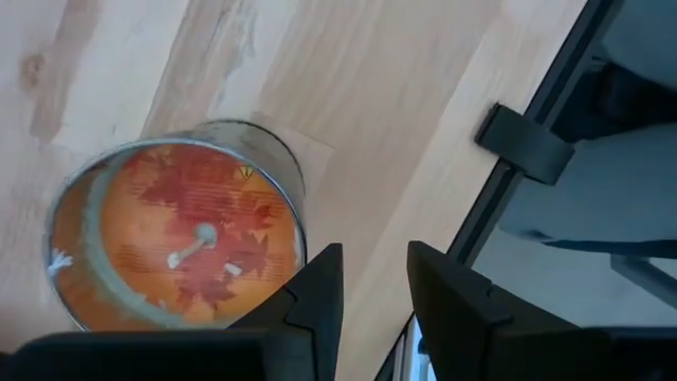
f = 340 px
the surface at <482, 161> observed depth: 20 centimeters
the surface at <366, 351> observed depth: 22 centimeters
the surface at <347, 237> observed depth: 20 centimeters
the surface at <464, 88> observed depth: 18 centimeters
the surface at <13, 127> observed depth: 17 centimeters
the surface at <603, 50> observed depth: 19 centimeters
